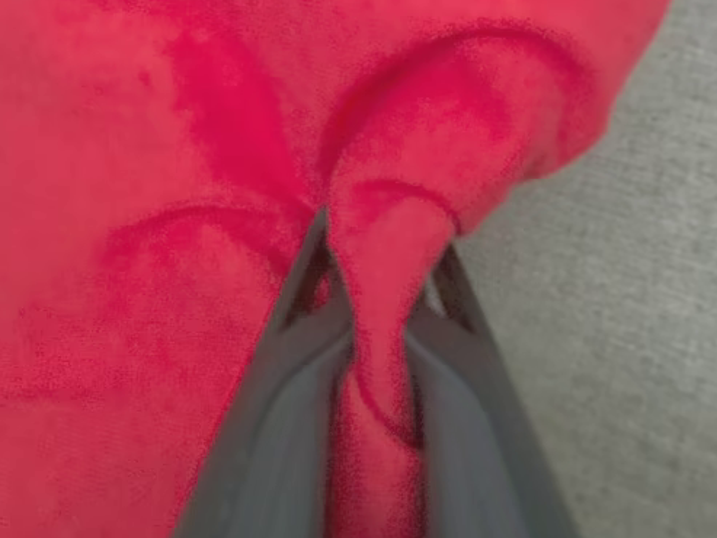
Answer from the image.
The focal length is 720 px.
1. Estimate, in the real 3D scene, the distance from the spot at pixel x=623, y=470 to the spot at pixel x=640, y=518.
Roughly 0.8 cm.
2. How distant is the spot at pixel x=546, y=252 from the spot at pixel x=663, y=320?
2.5 cm
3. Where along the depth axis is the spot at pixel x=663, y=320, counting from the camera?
Somewhere near 13.6 cm.
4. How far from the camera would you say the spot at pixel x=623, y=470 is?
The depth is 13.3 cm.
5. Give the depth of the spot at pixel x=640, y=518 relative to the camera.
Estimated at 13.1 cm.
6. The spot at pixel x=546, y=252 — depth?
14.1 cm.
